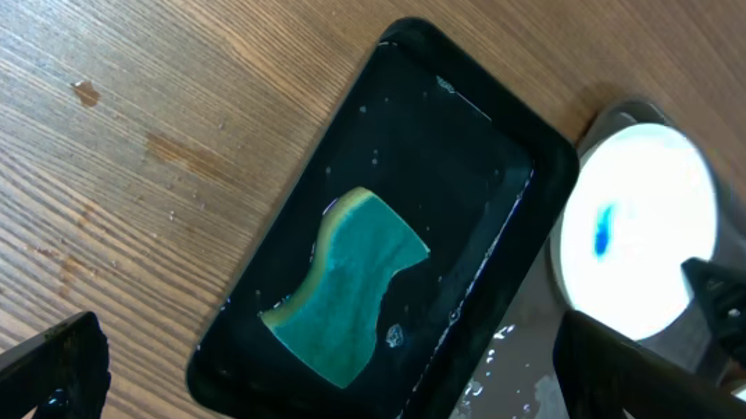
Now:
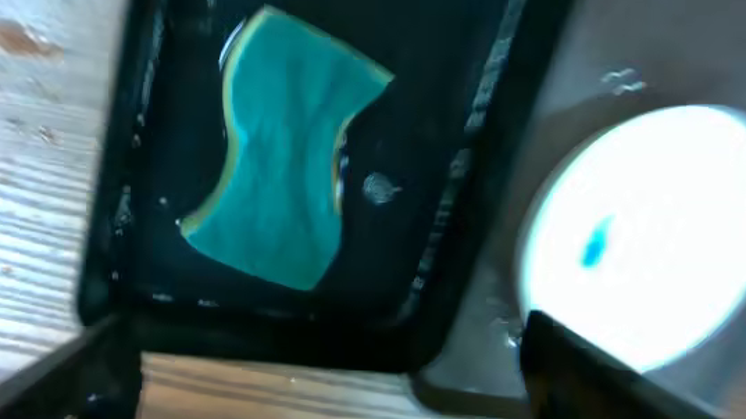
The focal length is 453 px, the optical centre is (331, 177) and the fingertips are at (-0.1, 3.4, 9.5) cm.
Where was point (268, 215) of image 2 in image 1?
[336, 325]
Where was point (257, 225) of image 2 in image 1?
[325, 330]
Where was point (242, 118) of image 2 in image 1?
[336, 254]
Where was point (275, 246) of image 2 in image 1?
[332, 349]
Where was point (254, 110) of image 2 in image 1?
[348, 251]
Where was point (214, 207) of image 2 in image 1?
[296, 311]
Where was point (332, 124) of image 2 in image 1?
[390, 273]
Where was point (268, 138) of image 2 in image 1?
[350, 272]
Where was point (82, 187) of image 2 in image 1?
[199, 273]
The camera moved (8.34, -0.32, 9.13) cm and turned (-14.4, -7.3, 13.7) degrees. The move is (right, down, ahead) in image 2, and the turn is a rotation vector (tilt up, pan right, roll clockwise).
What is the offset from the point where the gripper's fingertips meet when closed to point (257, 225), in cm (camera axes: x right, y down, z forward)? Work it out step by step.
Match in image 1: (325, 330)
Lens distortion: small
Corrected for the turn = (325, 330) rotated by (14.4, 7.3, -13.7) degrees = (403, 203)
Parallax in x = 403 - 257 = 146 px
Pixels from centre = 403 - 331 = 72 px
Depth = (focal length * move right - pixels from centre * move ahead) / parallax = (453 * 8.34 - 72 * 9.13) / 146 = (3778.02 - 657.36) / 146 = 3120.66 / 146 = 21.4 cm
Right of the camera = (x - centre x) * depth / focal length = (257 - 331) * 21.4 / 453 = -3.5 cm
Down from the camera = (y - centre y) * depth / focal length = (225 - 177) * 21.4 / 453 = 2.3 cm
Offset = (right, down, depth) - fingertips = (-3.5, 2.3, 21.4) - (-0.1, 3.4, 9.5) = (-3.4, -1.1, 11.9) cm
Is that point where the fingertips would close? no
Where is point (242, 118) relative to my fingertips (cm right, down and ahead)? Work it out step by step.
Match in image 1: (336, 254)
Lens distortion: small
Corrected for the turn = (336, 254) rotated by (14.4, 7.3, -13.7) degrees = (398, 130)
Parallax in x = 398 - 242 = 156 px
Pixels from centre = 398 - 331 = 67 px
Depth = (focal length * move right - pixels from centre * move ahead) / parallax = (453 * 8.34 - 67 * 9.13) / 156 = (3778.02 - 611.71) / 156 = 3166.31 / 156 = 20.3 cm
Right of the camera = (x - centre x) * depth / focal length = (242 - 331) * 20.3 / 453 = -4.0 cm
Down from the camera = (y - centre y) * depth / focal length = (118 - 177) * 20.3 / 453 = -2.6 cm
Offset = (right, down, depth) - fingertips = (-4.0, -2.6, 20.3) - (-0.1, 3.4, 9.5) = (-3.9, -6.0, 10.8) cm
Is that point where the fingertips would close? no
